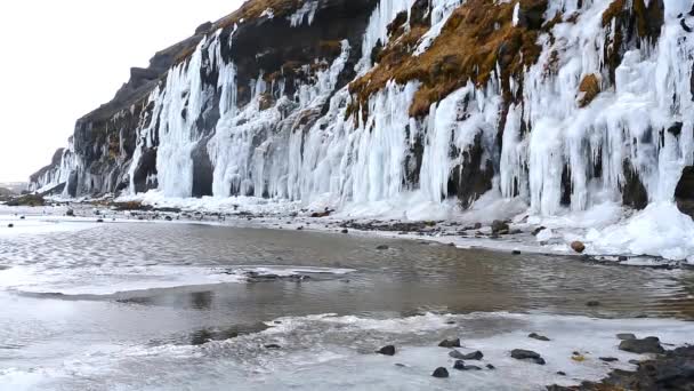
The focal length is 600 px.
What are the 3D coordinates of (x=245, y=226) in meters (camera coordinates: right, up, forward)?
(-6.21, -1.93, 36.56)

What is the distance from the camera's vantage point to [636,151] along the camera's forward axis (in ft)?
68.7

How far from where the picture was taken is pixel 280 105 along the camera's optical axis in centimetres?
6397

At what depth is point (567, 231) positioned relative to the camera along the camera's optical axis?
72.3 ft

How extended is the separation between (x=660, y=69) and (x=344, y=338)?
17.7m

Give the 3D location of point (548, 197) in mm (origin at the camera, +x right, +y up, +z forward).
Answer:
(8378, -71, 24750)

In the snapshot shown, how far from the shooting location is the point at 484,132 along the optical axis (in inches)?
1225

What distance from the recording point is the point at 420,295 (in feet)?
40.3

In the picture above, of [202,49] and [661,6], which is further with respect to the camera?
[202,49]

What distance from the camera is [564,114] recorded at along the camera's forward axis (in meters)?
25.8

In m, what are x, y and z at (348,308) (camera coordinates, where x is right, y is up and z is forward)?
(0.03, -2.03, 10.77)

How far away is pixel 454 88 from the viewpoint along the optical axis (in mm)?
34562

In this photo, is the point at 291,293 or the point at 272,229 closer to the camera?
the point at 291,293

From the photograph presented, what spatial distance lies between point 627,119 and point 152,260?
668 inches

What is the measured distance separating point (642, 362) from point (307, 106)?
185 ft

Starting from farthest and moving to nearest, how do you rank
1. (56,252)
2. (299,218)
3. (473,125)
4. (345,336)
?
1. (299,218)
2. (473,125)
3. (56,252)
4. (345,336)

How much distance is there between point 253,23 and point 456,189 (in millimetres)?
43967

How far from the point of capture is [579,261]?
1720 centimetres

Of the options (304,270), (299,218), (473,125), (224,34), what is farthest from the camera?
(224,34)

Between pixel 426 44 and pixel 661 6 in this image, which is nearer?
pixel 661 6

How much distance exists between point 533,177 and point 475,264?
10.4 m

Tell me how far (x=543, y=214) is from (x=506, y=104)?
784 cm

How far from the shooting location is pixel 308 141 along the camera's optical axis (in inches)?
2152
